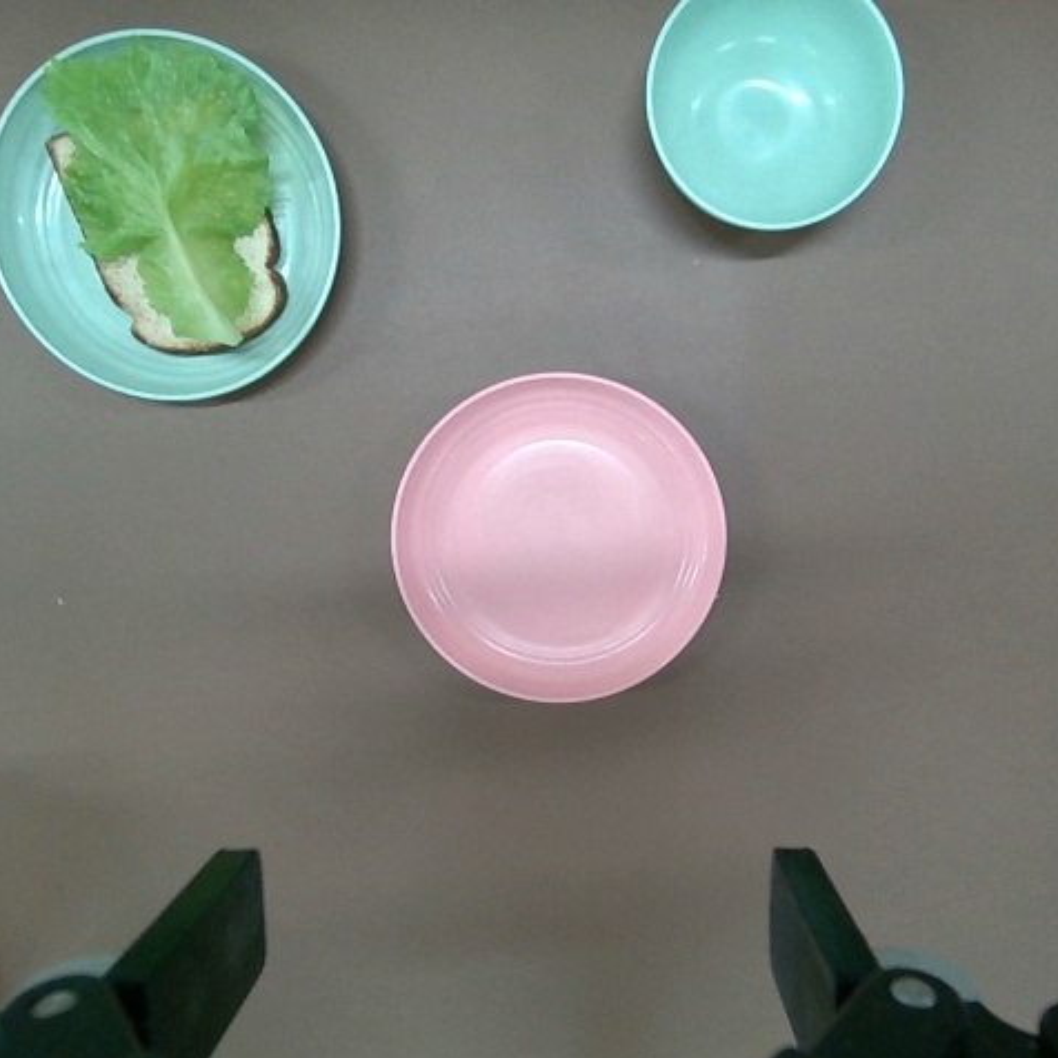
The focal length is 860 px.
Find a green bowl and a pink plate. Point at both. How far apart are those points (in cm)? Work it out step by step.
Green bowl: pixel (772, 94), depth ≈ 48.4 cm
Pink plate: pixel (559, 512), depth ≈ 53.0 cm
Gap in the image plane ≈ 26.4 cm
Depth gap = 53.0 - 48.4 = 4.6 cm
Distance = sqrt(gap in the image plane^2 + depth gap^2) = sqrt(26.4^2 + 4.6^2) = 26.8 cm
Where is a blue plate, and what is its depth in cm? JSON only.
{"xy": [50, 278], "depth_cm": 49.8}
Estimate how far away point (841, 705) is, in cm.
55.1
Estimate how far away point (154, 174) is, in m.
0.469
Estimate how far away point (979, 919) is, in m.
0.572
